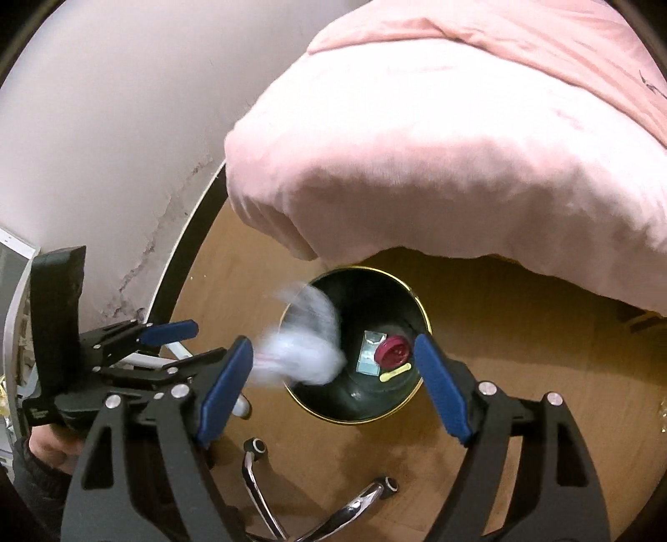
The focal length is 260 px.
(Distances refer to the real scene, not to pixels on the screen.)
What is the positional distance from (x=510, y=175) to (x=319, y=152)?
0.20 metres

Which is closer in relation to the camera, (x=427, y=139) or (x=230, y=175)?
(x=427, y=139)

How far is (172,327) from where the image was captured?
0.688 feet

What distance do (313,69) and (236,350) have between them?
0.51 m

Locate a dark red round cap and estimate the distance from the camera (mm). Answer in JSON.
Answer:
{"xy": [394, 352], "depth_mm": 491}

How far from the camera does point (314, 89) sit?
0.34m

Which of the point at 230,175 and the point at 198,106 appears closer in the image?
the point at 230,175

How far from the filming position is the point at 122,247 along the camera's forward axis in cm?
66.9

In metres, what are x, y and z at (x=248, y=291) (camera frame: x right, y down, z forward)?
(-0.275, 0.056, 0.775)

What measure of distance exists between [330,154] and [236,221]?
30.50 inches

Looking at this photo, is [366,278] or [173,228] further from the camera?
[173,228]

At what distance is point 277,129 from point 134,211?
2.411 ft

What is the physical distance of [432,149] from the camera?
0.20 m

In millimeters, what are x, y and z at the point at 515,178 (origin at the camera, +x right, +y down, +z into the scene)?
(162, -86, 179)

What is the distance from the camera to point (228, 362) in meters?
0.09

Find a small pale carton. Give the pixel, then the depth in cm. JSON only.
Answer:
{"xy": [369, 352], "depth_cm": 51.5}

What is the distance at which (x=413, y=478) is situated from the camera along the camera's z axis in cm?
43.1

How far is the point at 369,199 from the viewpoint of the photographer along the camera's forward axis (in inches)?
10.55

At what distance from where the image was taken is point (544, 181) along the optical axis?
164mm
